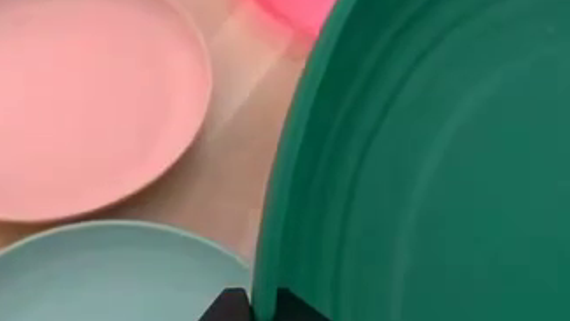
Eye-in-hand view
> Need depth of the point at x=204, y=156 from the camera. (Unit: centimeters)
Around 34.0 centimeters.
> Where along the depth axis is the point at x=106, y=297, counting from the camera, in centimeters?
Around 27.4 centimeters.
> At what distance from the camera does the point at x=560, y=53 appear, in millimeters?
Around 156 millimeters.
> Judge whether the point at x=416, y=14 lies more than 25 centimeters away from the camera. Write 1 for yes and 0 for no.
0
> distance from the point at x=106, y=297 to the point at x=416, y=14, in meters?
Around 0.209 meters.
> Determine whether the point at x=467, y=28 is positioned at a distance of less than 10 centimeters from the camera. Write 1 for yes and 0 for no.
0
